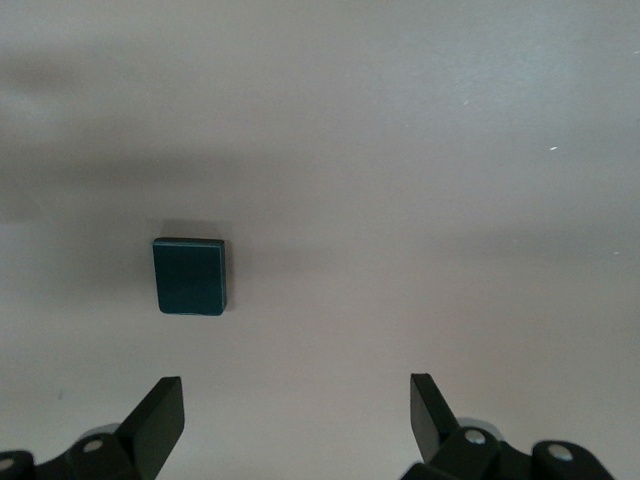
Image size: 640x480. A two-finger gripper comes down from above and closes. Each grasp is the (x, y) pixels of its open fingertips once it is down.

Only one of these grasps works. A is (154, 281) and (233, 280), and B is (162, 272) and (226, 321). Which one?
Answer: A

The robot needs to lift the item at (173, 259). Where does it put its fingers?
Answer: [[152, 273], [235, 277]]

